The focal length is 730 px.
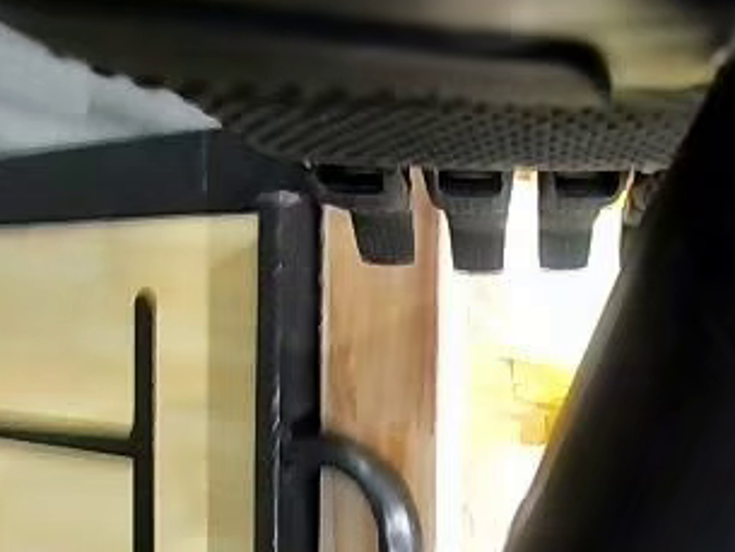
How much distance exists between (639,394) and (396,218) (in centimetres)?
11.7

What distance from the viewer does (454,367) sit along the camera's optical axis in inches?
9.98

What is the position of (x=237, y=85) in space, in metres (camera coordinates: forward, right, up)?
(0.069, -0.010, 0.016)

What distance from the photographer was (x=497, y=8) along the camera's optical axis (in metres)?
0.051

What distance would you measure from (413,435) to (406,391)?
0.015 m

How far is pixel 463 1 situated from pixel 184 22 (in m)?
0.021

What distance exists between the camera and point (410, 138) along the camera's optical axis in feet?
0.267

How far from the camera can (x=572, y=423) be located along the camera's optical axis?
5.8cm

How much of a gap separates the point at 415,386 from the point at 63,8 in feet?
0.659

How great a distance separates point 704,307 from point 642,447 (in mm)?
12

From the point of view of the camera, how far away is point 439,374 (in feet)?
0.810

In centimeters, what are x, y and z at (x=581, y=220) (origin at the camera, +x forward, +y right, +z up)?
(14.2, 4.2, 1.1)

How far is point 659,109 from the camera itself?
0.062m

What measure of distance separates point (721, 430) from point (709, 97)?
0.080 ft

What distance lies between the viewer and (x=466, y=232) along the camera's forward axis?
0.549ft

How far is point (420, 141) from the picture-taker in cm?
8.2

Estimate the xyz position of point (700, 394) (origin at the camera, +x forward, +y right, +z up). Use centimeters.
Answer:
(4.7, 2.3, -0.8)

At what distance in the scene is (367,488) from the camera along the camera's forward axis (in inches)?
9.87
